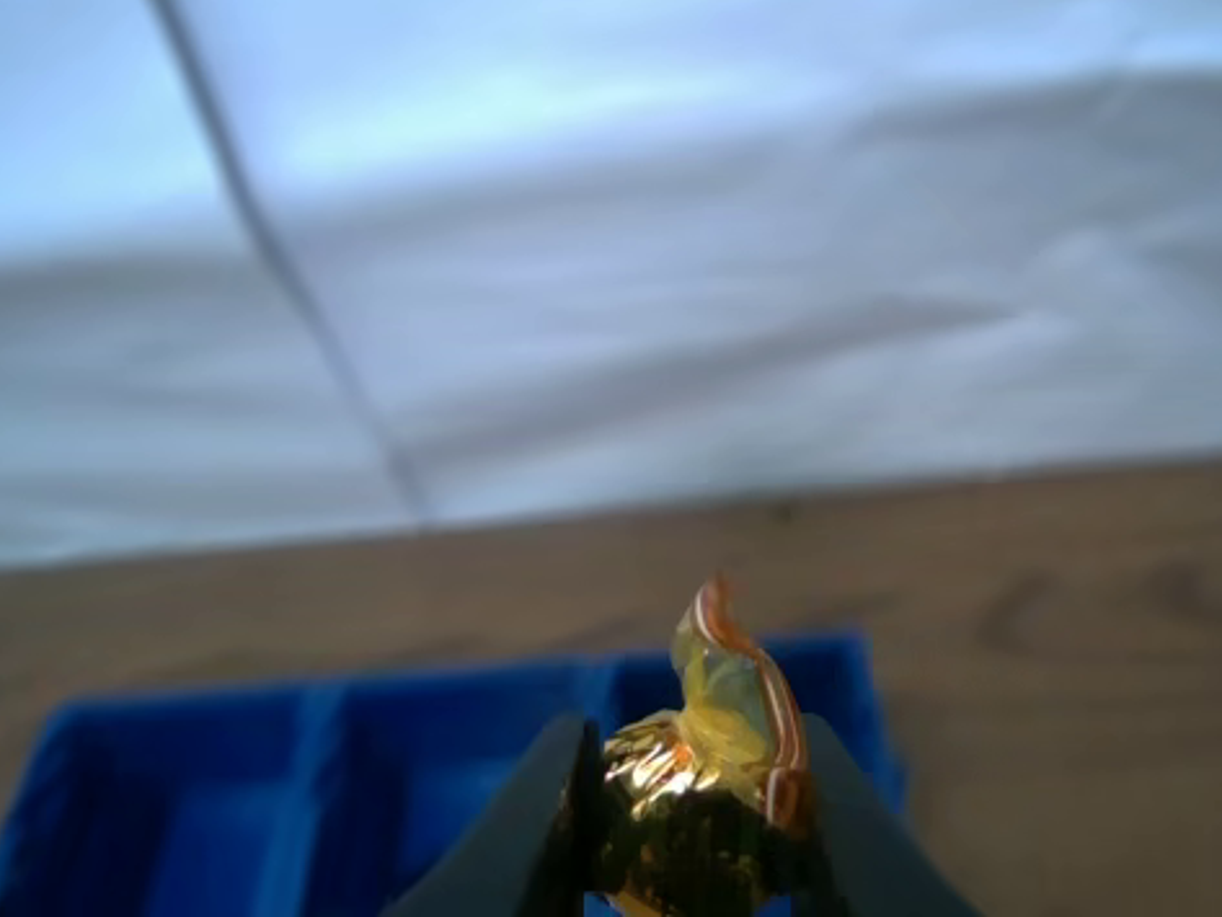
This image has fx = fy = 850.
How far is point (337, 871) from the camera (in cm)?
28.6
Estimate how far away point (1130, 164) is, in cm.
30.2
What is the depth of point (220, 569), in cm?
44.4
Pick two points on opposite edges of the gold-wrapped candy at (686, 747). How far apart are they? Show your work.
Real size: about 2.1 cm
Opposite edges: (605, 747), (804, 747)
Apparent size = 804 - 605 = 199 px
